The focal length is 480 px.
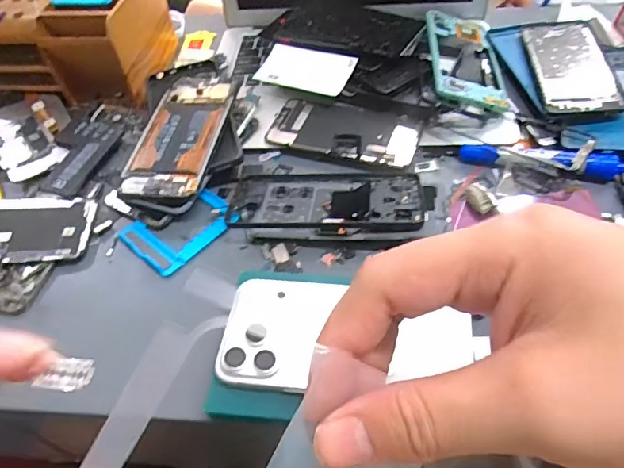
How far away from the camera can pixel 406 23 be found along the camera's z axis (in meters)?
0.52

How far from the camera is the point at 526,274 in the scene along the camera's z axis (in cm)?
13.2

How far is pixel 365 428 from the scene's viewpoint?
0.483 ft

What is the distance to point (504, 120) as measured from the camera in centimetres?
46.3

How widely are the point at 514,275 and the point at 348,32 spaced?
0.45 metres

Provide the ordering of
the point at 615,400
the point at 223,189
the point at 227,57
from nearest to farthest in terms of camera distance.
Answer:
the point at 615,400, the point at 223,189, the point at 227,57

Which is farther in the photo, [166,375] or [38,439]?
[38,439]

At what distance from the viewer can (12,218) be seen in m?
0.43

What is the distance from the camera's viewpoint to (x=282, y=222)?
0.41 metres

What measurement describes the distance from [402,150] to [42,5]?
38.3 centimetres

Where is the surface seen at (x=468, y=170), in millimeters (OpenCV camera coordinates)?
(144, -58, 437)

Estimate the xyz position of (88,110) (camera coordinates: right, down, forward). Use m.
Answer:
(-0.237, -0.131, 0.525)

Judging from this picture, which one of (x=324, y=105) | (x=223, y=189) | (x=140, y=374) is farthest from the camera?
(x=324, y=105)

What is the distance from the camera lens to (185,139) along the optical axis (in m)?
0.44

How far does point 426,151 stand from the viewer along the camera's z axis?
456 millimetres

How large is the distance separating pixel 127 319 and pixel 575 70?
48.0 cm

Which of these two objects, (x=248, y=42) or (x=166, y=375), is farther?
(x=248, y=42)

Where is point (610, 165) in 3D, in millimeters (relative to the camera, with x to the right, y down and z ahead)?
(252, -58, 397)

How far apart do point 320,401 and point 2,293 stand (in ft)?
1.12

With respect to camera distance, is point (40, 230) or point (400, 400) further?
point (40, 230)

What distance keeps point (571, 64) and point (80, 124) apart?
1.645ft

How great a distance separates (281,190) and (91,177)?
18.2 cm

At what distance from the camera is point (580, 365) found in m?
0.12
